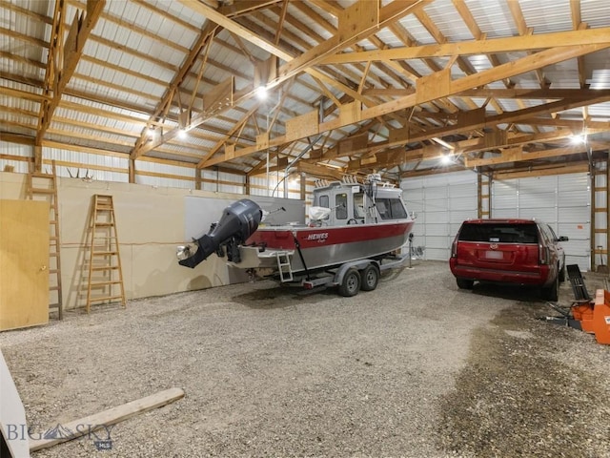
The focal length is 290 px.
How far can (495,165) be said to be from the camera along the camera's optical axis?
39.6 ft

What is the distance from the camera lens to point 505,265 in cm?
521

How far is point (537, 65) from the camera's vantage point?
409 centimetres

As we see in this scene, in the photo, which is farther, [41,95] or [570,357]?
[41,95]

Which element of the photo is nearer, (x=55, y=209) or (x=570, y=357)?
(x=570, y=357)

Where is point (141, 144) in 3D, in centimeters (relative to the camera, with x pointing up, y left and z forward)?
(266, 515, 930)

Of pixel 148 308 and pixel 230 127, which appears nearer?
pixel 148 308

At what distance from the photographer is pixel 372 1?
3428mm

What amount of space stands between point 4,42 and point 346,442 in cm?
854

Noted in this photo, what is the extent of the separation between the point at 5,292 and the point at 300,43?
710cm

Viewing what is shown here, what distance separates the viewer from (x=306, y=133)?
23.2ft

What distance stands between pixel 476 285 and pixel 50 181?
8.82 meters

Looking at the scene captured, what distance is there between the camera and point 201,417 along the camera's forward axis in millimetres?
2199

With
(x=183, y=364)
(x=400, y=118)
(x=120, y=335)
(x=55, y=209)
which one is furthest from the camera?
(x=400, y=118)

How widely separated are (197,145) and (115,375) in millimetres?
9182

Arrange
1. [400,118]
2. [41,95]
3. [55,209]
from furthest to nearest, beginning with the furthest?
[400,118] → [41,95] → [55,209]

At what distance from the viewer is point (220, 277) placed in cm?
738

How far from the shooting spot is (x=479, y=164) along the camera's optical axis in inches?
402

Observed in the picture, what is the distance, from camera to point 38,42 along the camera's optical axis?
5.73 meters

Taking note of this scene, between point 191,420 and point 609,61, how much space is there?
7.50m

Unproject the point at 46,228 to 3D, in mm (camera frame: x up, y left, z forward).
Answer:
(7, 3823, 4355)

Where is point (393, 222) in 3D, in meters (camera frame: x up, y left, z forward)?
(0.15, -2.13, 7.12)

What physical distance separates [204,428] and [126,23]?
7.26 m
